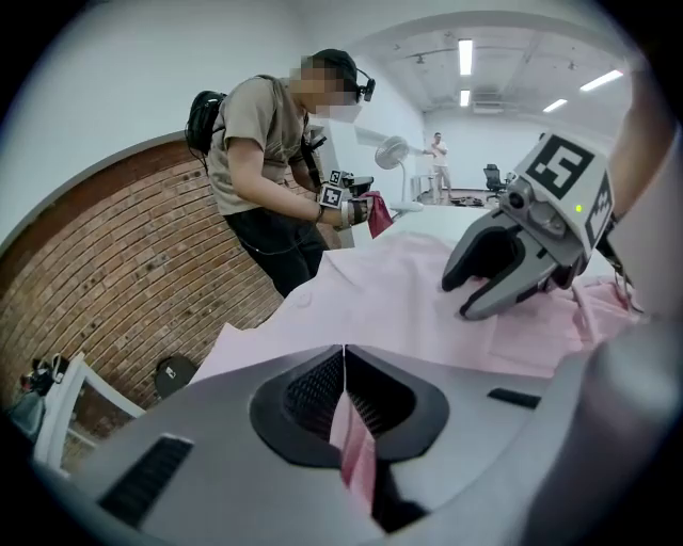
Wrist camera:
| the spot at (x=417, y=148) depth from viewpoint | 341.1 centimeters. |
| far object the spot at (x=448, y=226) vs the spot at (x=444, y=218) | The spot at (x=444, y=218). |
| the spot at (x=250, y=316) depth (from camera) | 106.5 centimeters. |
